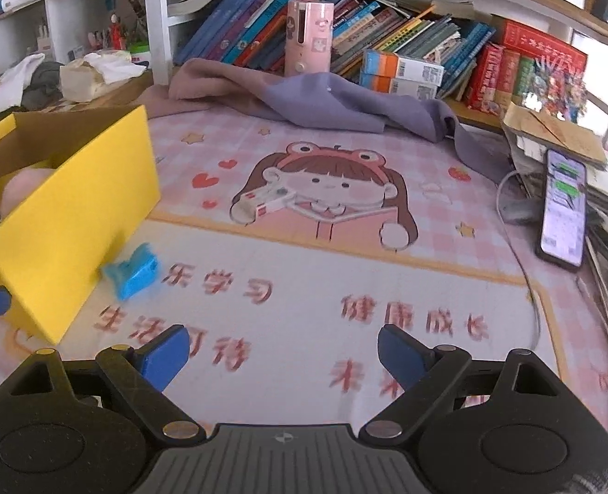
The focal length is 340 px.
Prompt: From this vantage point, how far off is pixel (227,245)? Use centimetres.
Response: 32.8 centimetres

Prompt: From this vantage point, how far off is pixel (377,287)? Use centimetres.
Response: 30.2 centimetres

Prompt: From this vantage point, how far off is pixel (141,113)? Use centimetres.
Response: 29.3 centimetres

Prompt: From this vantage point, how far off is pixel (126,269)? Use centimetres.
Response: 27.1 centimetres

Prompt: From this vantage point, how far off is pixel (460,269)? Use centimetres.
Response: 32.7 centimetres

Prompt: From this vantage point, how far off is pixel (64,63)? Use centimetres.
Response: 70.0 centimetres

